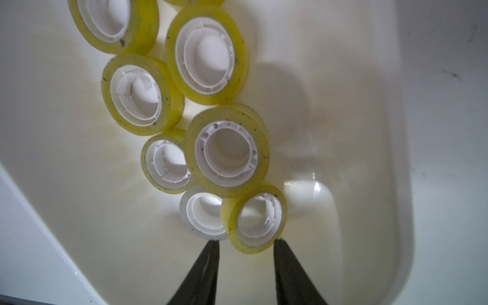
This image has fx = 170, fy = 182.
Quick check: the tape at x=145, y=101 wider than 9 centimeters? Return a boolean.
=> False
Looking at this photo, what's the depth of the tape at x=145, y=101? Reply in plain English.
=> The distance between the lens and the tape at x=145, y=101 is 12.1 centimeters.
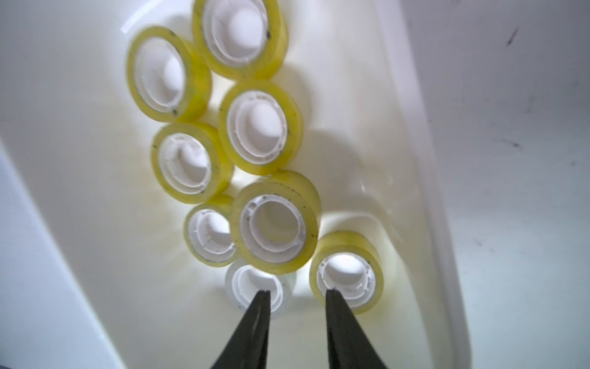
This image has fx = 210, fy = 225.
Quick check: the tape roll at x=169, y=73 wider than 2 centimeters? Return a boolean.
=> True
Looking at this photo, what's the depth of the tape roll at x=169, y=73? Reply in plain English.
=> The distance between the lens and the tape roll at x=169, y=73 is 12.6 centimeters.
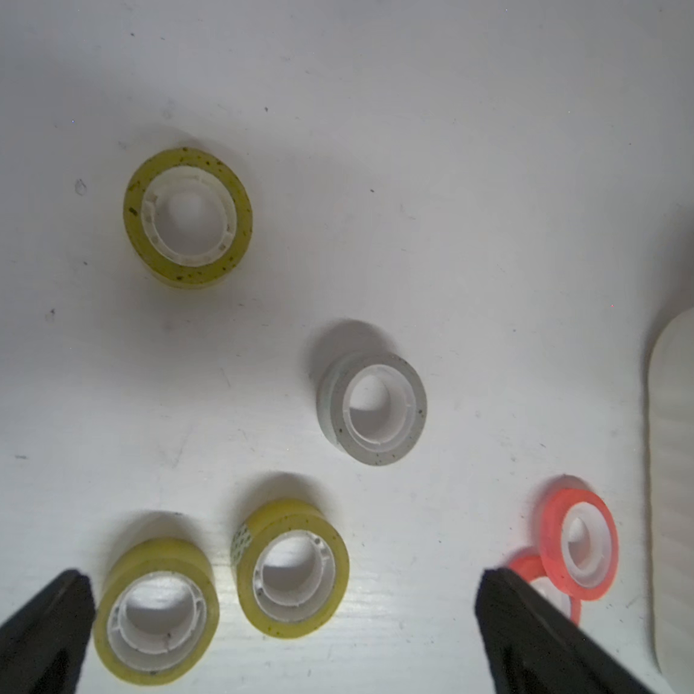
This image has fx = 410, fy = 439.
Looking at this photo, what's the depth of the tape at x=289, y=597? Reply in plain English.
=> The distance between the lens and the tape at x=289, y=597 is 17.4 centimeters.
